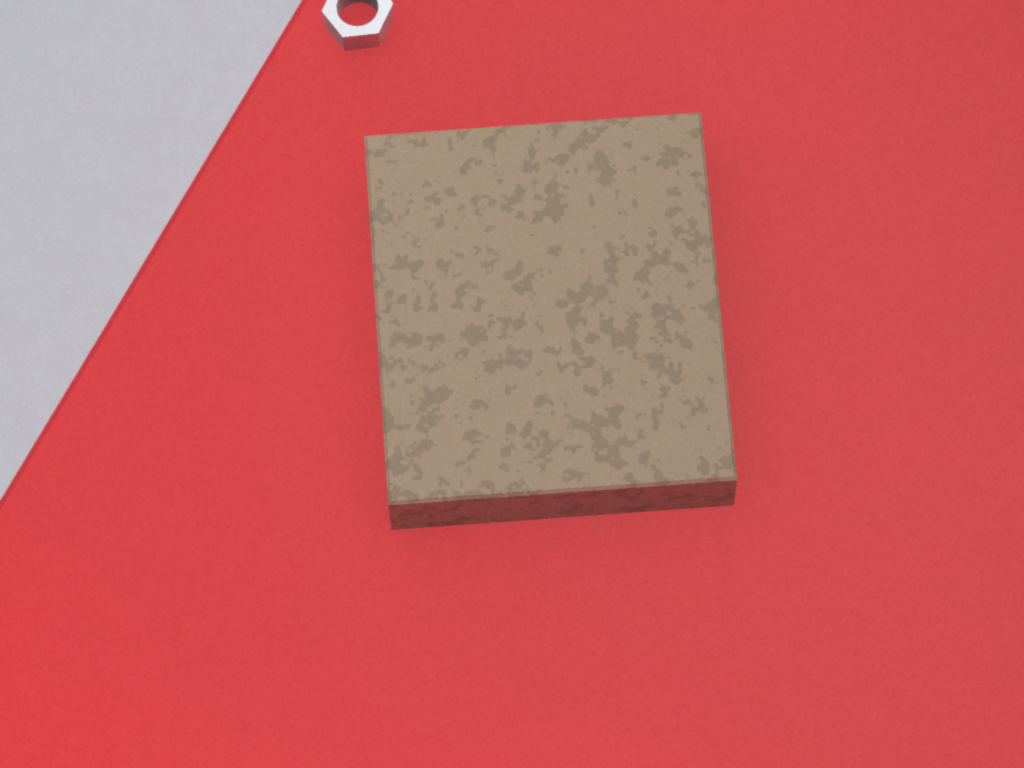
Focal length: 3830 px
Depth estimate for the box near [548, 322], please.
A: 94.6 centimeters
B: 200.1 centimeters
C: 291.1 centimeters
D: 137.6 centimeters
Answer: A: 94.6 centimeters
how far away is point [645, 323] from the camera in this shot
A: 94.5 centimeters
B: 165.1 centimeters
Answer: A: 94.5 centimeters
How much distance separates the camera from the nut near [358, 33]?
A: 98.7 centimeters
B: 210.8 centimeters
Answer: A: 98.7 centimeters
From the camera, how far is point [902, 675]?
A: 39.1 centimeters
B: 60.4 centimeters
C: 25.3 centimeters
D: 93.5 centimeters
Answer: D: 93.5 centimeters
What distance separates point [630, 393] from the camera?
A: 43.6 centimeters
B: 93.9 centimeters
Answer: B: 93.9 centimeters
